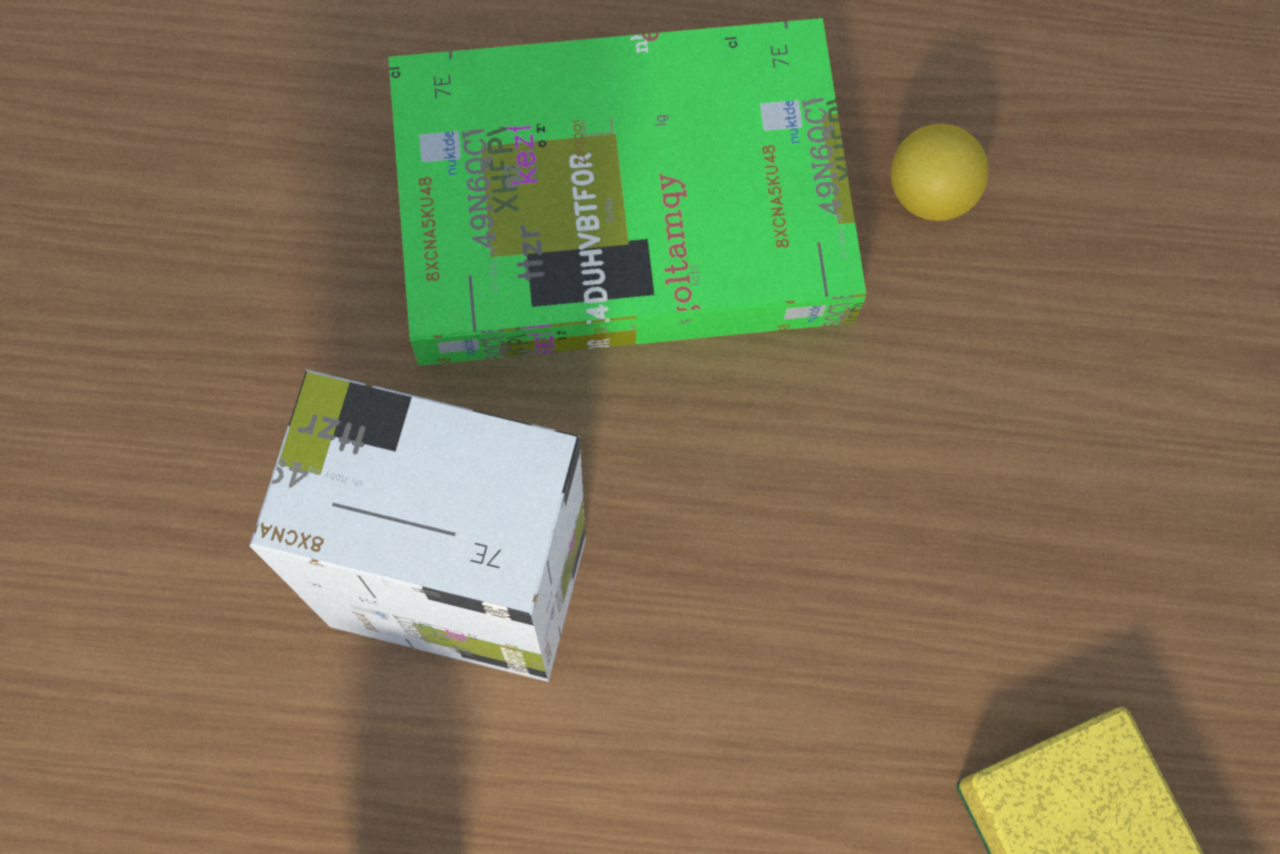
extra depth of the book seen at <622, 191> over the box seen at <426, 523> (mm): 176
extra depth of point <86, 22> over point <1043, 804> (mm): 126
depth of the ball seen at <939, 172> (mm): 714
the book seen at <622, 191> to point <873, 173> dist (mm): 123
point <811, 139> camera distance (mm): 724
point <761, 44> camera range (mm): 736
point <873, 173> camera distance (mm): 757
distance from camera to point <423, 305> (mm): 699
